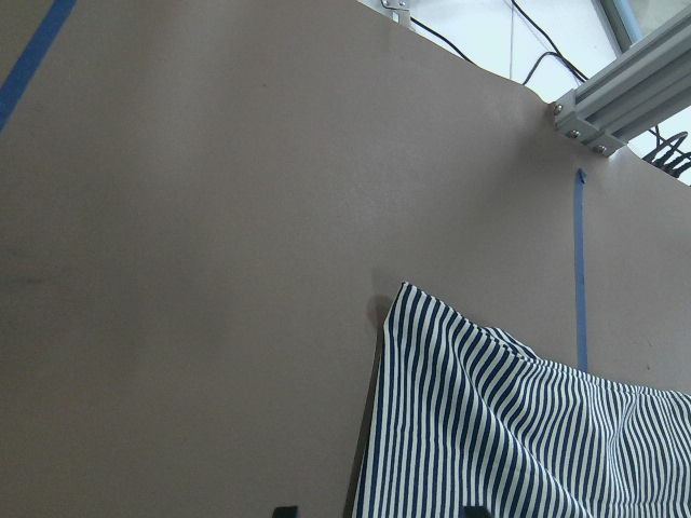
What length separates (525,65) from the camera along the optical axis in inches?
25.33

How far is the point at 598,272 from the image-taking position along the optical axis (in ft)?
1.353

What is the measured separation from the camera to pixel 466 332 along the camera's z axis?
1.058 feet

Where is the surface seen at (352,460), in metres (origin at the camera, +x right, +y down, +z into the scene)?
(0.004, 0.109, 0.275)

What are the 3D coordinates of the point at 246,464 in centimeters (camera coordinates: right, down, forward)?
(-4.9, 10.1, 25.0)

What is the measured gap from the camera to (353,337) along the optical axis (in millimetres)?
299

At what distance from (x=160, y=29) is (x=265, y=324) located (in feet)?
0.631

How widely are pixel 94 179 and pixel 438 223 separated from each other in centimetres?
21.8

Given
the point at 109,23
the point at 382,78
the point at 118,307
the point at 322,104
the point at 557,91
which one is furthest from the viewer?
the point at 557,91

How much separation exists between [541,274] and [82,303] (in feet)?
1.017

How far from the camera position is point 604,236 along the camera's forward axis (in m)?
0.430

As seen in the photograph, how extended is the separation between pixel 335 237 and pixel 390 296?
0.168 feet

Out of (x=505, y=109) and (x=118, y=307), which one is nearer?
(x=118, y=307)

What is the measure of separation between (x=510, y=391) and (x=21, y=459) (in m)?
0.271

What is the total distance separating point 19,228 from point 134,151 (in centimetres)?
7.0

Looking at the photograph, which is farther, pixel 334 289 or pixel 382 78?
pixel 382 78

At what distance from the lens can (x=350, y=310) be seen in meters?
0.304

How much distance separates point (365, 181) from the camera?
0.338 m

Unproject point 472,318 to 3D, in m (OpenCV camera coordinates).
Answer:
(0.086, 0.039, 0.344)

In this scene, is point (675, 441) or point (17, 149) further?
point (675, 441)

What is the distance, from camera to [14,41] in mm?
267

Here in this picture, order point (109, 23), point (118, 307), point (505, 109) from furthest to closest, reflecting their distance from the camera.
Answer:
point (505, 109), point (109, 23), point (118, 307)

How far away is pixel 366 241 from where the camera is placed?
324mm
